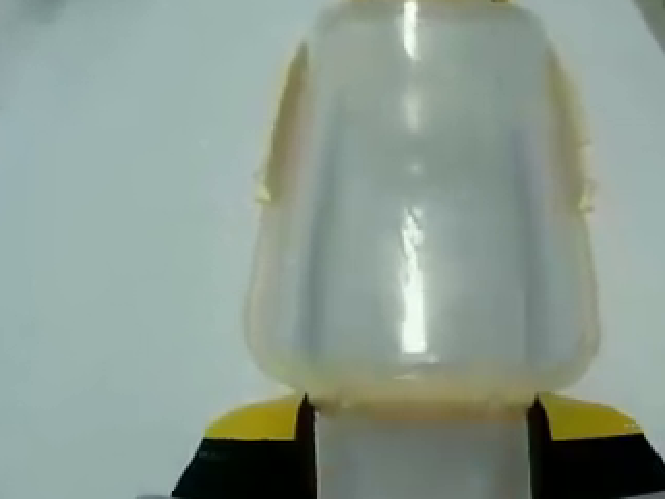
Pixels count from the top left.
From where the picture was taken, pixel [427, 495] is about 6 in away.
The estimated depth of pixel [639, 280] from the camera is 7 in.
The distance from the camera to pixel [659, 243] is 7 in.
